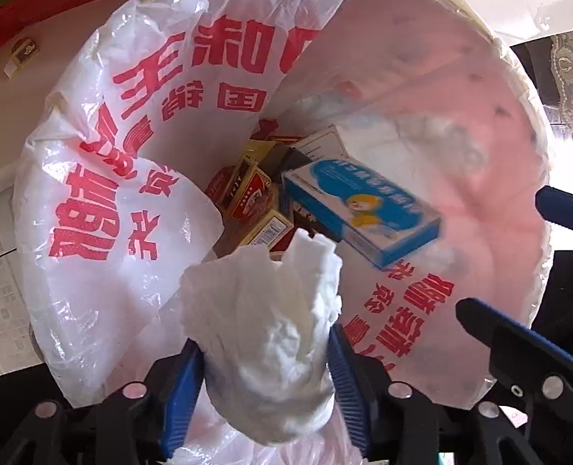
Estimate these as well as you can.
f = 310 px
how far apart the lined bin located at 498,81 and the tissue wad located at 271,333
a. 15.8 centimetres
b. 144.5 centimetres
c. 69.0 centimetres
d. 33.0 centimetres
a.
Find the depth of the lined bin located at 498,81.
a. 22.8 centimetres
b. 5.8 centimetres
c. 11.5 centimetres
c.
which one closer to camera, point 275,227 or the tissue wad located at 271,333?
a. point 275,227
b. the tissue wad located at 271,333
b.
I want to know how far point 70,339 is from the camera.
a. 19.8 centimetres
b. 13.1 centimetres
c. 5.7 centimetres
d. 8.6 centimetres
d.
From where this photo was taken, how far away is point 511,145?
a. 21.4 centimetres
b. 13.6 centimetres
b.
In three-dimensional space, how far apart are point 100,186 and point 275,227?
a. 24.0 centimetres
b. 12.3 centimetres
b.
